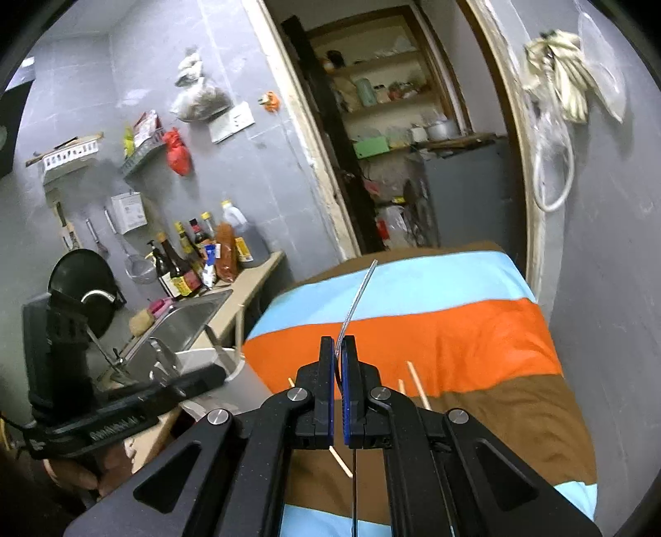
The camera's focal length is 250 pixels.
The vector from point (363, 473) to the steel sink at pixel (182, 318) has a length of 85.2 centimetres.
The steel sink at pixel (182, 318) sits 81.8 centimetres from the camera.
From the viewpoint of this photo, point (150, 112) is 65.3 centimetres away.
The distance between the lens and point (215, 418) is 6.0 centimetres.
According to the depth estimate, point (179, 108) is 57.8 centimetres from the camera.
